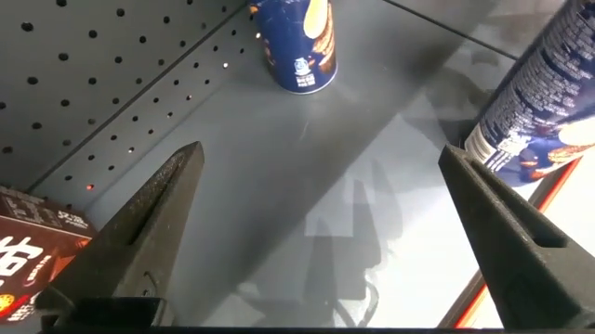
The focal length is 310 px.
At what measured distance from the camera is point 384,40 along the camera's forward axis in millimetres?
320

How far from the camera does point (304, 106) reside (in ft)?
0.98

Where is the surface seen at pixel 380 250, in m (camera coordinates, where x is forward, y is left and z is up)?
(0.234, -0.065, -0.062)

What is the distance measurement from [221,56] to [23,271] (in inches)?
9.38

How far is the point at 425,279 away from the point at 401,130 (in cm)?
12.8

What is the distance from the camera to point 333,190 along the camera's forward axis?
25.8cm

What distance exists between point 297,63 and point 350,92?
0.07m

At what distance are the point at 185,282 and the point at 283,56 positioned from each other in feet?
0.67

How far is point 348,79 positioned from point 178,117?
0.17 m

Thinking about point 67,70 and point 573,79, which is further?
point 67,70

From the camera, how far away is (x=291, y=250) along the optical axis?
0.24 meters

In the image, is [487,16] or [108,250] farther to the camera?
[487,16]

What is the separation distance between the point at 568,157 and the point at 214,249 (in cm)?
26.0

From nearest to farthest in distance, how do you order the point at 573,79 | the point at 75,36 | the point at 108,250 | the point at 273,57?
the point at 108,250 < the point at 573,79 < the point at 75,36 < the point at 273,57

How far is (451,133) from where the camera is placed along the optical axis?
26.7 cm

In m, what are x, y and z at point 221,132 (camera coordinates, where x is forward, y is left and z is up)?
(0.298, 0.073, 0.038)

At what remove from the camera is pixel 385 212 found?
9.64 inches

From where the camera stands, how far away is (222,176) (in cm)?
27.8

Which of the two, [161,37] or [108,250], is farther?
[161,37]

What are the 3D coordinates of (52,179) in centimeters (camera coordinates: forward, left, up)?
(24.9, 20.1, -0.7)

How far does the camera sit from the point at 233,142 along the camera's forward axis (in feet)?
0.96

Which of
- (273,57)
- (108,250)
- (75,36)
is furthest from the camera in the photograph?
(273,57)

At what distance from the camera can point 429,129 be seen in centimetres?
27.1
